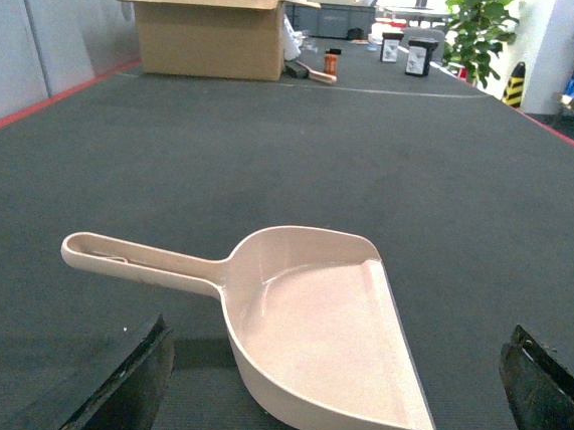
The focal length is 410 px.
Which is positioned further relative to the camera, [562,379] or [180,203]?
[180,203]

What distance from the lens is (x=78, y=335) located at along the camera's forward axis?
1.176 ft

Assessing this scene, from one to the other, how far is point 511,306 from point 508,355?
35.6cm

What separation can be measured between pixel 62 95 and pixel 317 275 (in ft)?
3.661

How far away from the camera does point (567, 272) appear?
0.450 m

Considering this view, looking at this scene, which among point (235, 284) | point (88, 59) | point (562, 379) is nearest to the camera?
point (562, 379)

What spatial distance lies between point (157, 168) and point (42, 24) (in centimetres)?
70.8

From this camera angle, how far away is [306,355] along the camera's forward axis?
1.107 feet

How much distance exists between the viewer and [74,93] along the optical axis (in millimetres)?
1288

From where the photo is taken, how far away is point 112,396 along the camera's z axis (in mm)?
75

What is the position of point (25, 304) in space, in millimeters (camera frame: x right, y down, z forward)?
(-250, 87, 396)

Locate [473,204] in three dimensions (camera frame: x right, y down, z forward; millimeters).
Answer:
(292, -17, 615)

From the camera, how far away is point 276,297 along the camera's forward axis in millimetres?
399

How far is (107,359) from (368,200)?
1.864ft

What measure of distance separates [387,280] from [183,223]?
10.93 inches

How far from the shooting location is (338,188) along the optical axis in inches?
26.09

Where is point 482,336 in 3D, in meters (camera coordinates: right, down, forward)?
(0.182, 0.113, 0.363)

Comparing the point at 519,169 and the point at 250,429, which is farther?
the point at 519,169

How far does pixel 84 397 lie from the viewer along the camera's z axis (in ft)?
0.235

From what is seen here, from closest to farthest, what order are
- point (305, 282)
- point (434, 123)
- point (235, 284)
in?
point (235, 284) < point (305, 282) < point (434, 123)

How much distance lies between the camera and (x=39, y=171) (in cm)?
70.8

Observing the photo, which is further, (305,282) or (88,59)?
(88,59)

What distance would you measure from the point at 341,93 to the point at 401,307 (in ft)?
3.673
